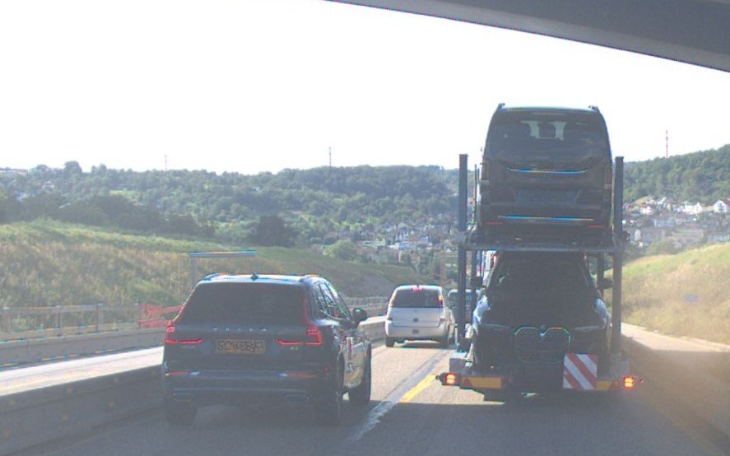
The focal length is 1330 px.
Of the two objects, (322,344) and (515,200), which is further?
(515,200)

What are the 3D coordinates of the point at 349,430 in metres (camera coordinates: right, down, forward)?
(-0.16, 2.03, 14.11)

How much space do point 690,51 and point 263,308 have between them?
29.5 ft

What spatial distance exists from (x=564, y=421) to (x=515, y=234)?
13.4ft

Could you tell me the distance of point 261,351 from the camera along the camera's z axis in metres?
13.7

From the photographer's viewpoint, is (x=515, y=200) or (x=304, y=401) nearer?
(x=304, y=401)

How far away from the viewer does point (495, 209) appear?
1727 centimetres

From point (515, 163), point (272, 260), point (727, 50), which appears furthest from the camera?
point (727, 50)

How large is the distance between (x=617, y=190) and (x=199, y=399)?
6530 millimetres

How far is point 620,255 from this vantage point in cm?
1997

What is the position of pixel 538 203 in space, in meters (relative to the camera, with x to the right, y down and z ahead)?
(2.26, -0.31, 17.27)

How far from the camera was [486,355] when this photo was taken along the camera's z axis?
663 inches

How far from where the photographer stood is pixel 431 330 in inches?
1353

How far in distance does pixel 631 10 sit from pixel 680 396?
5.36 metres

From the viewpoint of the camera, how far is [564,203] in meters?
17.2

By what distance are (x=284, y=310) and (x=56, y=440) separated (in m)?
2.50

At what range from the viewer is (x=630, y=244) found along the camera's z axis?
17302 millimetres

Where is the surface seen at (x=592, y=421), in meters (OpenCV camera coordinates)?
(2.61, 2.13, 15.14)

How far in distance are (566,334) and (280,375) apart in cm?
441

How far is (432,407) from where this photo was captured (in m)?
17.2

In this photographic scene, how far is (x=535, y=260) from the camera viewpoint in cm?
1855

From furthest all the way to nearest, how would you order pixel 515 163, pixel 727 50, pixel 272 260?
pixel 727 50 > pixel 515 163 > pixel 272 260
